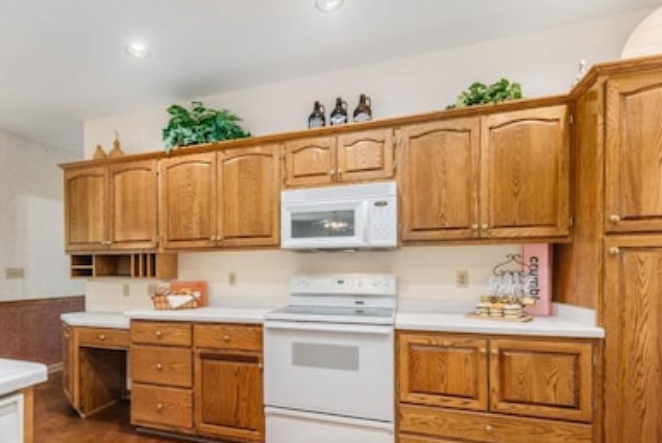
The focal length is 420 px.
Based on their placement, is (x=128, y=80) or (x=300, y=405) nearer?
(x=300, y=405)

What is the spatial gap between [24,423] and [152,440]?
1992mm

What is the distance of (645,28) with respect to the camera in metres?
2.57

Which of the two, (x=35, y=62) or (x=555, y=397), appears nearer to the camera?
(x=555, y=397)

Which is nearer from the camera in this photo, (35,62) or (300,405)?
(300,405)

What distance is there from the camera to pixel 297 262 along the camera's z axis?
3.23m

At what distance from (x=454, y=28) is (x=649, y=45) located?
98 centimetres

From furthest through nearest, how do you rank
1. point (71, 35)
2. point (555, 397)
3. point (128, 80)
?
1. point (128, 80)
2. point (71, 35)
3. point (555, 397)

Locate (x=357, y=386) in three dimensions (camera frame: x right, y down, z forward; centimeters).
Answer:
(14, 97, 240)

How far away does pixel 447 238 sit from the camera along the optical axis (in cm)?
270

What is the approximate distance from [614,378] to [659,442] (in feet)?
1.04

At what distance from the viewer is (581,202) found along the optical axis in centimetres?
247

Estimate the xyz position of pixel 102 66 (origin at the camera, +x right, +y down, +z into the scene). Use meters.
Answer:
(-1.69, -1.12, 3.02)

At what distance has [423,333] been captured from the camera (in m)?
2.40

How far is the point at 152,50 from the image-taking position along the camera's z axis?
288cm

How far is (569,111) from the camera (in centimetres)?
263

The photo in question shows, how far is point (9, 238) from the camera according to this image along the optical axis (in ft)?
13.9

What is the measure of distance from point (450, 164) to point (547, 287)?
95 centimetres

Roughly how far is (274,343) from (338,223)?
0.88 meters

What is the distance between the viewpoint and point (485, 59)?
3132 millimetres

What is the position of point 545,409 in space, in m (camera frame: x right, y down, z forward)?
(1.06, 0.97, 2.21)

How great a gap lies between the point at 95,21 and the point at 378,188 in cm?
199

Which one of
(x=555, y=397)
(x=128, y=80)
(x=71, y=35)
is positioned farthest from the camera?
(x=128, y=80)
